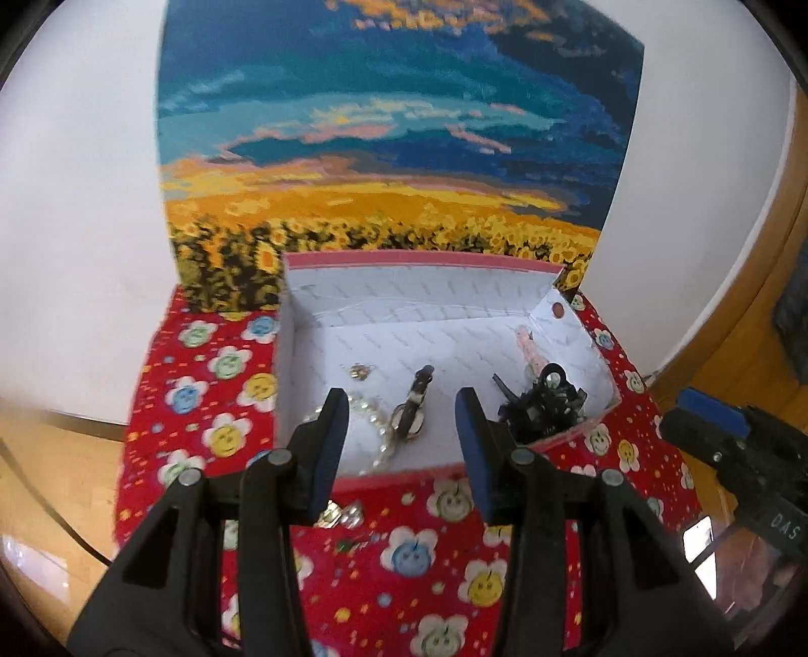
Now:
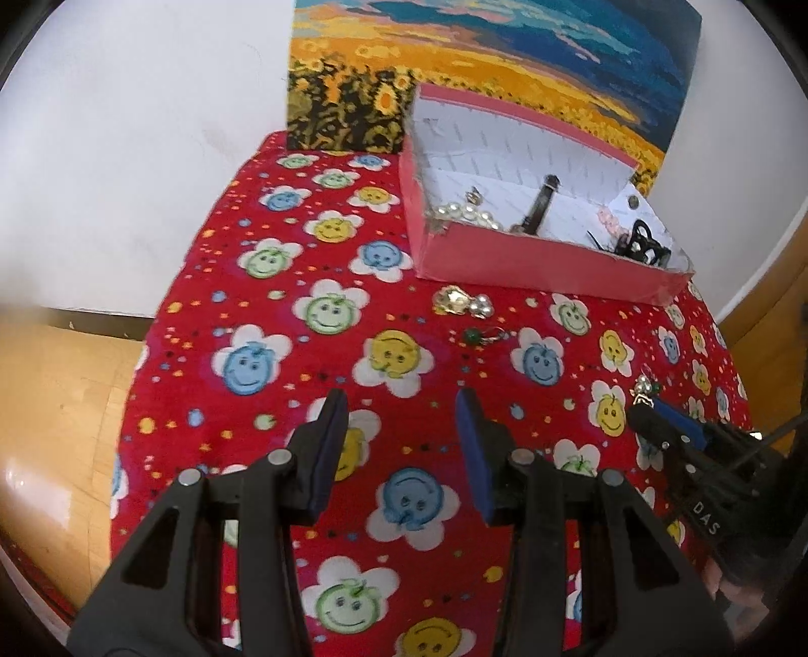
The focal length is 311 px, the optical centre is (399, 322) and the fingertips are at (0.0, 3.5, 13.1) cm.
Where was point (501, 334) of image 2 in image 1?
[371, 539]
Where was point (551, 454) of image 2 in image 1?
[415, 629]
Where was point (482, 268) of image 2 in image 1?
[355, 475]
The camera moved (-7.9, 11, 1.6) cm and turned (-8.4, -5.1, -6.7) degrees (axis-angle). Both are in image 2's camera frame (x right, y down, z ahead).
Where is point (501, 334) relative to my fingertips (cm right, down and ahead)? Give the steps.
Same point in image 1: (371, 539)
Lens distortion: too large to triangulate
Estimated depth ~ 17.7 cm
Right of the camera ~ 6.0 cm
Down from the camera ~ 0.7 cm
From the fingertips = (right, down, depth) - fingertips = (6.0, 0.7, 17.7) - (0.0, 3.5, 13.1) = (6.0, -2.8, 4.6) cm
Between the fingers? no
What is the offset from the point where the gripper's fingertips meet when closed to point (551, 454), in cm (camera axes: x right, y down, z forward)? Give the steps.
Same point in image 1: (415, 629)
Lens distortion: too large to triangulate
Estimated depth ~ 13.8 cm
Right of the camera ~ 8.0 cm
Down from the camera ~ 6.9 cm
From the fingertips = (right, down, depth) - fingertips = (8.0, 6.9, 13.8) - (0.0, 3.5, 13.1) = (8.0, 3.4, 0.7) cm
Between the fingers? no
